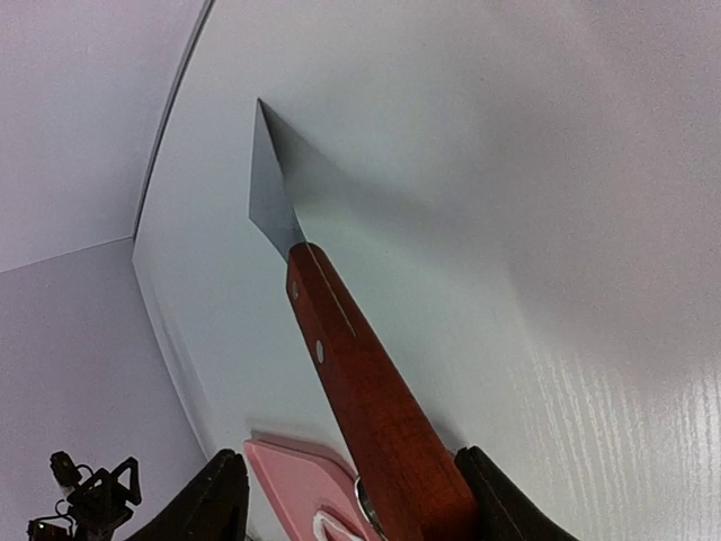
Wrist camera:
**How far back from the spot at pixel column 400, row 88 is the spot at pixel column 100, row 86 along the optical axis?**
17.9 cm.

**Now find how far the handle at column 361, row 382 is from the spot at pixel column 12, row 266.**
90.2 cm.

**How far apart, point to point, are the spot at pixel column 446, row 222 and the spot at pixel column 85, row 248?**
88.6 cm.

